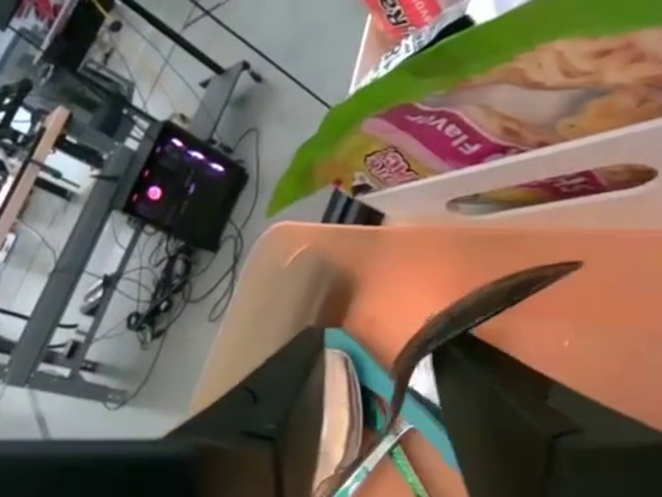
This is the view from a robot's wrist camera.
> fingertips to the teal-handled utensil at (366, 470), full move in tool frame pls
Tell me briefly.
Shift 0.4 cm right, 10.1 cm down and 6.0 cm forward.
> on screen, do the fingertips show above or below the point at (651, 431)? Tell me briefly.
In the shot, the fingertips are above the point at (651, 431).
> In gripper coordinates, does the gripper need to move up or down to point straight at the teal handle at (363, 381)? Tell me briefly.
The gripper should go down.
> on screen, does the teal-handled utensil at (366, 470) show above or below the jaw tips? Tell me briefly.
In the picture, the teal-handled utensil at (366, 470) is below the jaw tips.
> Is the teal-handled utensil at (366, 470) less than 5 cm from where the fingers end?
no
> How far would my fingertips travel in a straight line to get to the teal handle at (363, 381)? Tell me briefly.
It's 10.9 cm.
